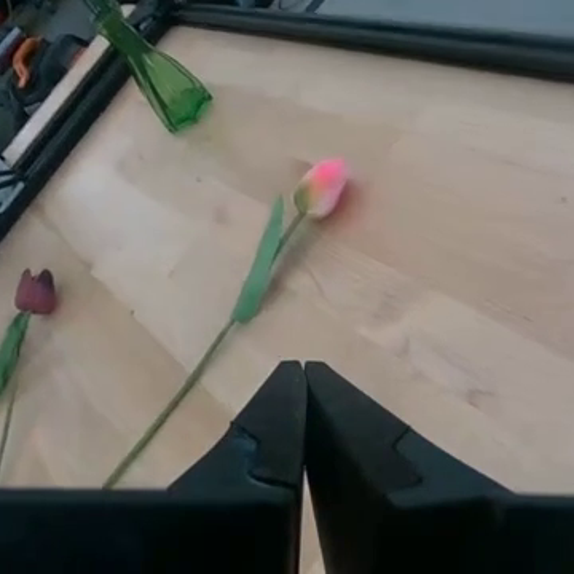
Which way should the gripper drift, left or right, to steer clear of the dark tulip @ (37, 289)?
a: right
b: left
a
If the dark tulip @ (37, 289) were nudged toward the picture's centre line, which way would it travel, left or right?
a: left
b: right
b
